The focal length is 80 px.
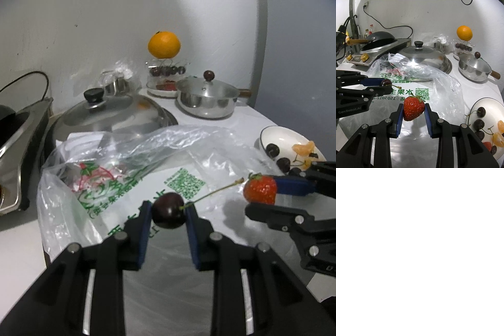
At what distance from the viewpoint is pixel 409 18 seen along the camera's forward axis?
0.474m

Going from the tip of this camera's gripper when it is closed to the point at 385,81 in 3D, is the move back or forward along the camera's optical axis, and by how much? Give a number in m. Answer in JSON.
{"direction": "forward", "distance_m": 0.022}

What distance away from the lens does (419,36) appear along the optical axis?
56.0 centimetres

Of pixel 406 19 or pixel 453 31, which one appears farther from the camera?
pixel 406 19

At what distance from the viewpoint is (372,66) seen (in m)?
0.211

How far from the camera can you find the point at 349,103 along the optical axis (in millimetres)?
64

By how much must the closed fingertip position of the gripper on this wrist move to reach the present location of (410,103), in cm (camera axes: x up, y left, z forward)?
(1.0, 0.5, -2.3)

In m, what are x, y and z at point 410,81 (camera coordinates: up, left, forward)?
(0.010, 0.032, 0.278)

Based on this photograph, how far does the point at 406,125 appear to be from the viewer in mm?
161

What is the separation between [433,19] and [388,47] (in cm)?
39.1

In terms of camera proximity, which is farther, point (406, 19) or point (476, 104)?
point (406, 19)

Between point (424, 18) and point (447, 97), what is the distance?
58.8cm

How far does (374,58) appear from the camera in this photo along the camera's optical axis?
284 millimetres

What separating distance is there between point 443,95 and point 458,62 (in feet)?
1.020

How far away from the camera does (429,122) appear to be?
80 millimetres

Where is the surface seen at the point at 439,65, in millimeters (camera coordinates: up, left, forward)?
(75, -82, 319)

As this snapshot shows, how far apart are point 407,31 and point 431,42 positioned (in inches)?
10.93

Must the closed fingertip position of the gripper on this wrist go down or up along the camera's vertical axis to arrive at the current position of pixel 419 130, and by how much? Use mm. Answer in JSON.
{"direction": "down", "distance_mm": 63}

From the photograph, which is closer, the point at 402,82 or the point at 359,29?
the point at 402,82

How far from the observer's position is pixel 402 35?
23.41 inches

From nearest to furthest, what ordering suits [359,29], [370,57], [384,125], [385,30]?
[384,125] → [370,57] → [385,30] → [359,29]

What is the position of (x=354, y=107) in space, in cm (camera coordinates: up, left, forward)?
(-2.8, 7.6, 6.7)

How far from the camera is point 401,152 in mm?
111

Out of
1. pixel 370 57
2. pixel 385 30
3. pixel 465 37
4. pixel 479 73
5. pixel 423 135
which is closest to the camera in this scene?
pixel 423 135

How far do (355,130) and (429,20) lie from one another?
0.708 m

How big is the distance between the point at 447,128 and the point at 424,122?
0.111 metres

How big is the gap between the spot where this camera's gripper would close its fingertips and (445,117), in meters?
0.071
